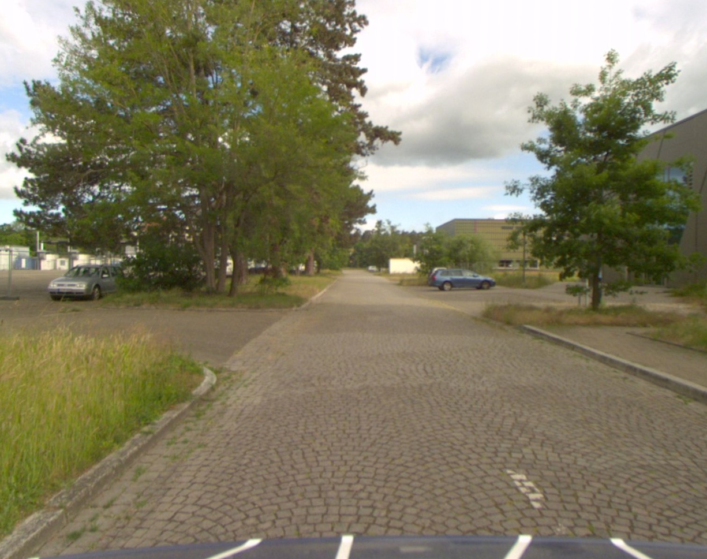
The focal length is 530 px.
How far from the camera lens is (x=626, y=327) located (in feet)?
42.4

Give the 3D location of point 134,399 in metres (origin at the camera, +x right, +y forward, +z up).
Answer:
(-2.24, 5.35, -1.22)

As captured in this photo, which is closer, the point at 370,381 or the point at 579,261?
the point at 370,381

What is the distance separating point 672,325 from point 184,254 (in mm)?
16318

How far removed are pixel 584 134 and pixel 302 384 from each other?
1147 cm

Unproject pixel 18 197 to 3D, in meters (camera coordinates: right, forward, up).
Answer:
(-16.23, 25.16, 3.96)

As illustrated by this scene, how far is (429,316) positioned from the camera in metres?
17.5

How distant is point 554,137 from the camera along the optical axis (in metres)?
16.3

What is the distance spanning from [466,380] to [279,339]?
5.71 metres

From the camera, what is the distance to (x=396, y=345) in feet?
35.5

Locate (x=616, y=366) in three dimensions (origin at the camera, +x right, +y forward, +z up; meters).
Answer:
(4.28, 8.64, -1.42)

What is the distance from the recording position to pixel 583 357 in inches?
383

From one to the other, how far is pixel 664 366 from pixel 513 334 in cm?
522

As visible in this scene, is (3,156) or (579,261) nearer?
(579,261)

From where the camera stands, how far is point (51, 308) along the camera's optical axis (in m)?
18.7

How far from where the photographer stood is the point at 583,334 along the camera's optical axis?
12.2 metres

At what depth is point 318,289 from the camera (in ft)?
104

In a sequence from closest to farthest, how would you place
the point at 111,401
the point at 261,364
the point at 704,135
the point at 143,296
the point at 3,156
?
1. the point at 111,401
2. the point at 261,364
3. the point at 143,296
4. the point at 3,156
5. the point at 704,135

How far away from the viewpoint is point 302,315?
18110 mm

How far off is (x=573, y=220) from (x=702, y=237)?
20.1 meters

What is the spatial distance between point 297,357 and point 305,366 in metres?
0.89

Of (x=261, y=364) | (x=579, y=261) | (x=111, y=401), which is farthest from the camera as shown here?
(x=579, y=261)

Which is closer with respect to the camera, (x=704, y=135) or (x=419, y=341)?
(x=419, y=341)
